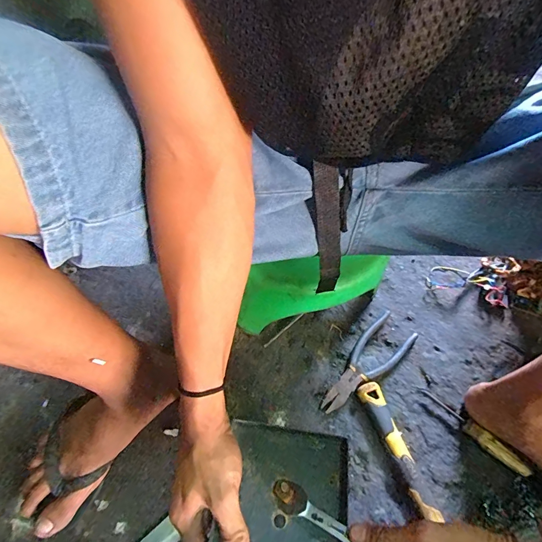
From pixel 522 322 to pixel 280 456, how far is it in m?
0.504

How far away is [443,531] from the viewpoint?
0.864ft

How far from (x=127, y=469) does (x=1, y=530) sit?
0.154 metres

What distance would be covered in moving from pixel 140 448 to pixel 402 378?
0.401 m

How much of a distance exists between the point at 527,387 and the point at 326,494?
0.289 meters

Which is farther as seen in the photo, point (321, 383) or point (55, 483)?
point (321, 383)

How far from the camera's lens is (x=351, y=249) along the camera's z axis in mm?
377

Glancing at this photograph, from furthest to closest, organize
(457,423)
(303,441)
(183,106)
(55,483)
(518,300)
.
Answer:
(518,300) > (457,423) > (55,483) > (303,441) > (183,106)

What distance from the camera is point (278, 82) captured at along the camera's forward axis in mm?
228

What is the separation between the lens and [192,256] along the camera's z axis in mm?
278

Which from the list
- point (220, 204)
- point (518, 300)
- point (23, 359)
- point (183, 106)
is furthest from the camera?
point (518, 300)

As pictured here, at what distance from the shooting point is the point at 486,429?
51.5 cm

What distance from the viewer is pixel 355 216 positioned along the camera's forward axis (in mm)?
348

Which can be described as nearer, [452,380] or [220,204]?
[220,204]

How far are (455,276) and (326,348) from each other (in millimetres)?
279

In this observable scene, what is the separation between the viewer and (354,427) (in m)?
0.524

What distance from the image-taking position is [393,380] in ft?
1.832

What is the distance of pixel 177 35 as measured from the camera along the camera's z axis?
18.7 cm

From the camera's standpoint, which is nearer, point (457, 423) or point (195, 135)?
point (195, 135)

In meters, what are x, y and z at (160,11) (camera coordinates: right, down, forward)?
(-0.055, -0.128, 0.176)

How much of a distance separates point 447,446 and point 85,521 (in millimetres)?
495

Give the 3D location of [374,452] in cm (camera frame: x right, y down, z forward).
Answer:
(14.8, 25.8, 50.8)

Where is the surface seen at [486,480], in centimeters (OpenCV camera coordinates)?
(29.9, 29.1, 49.5)
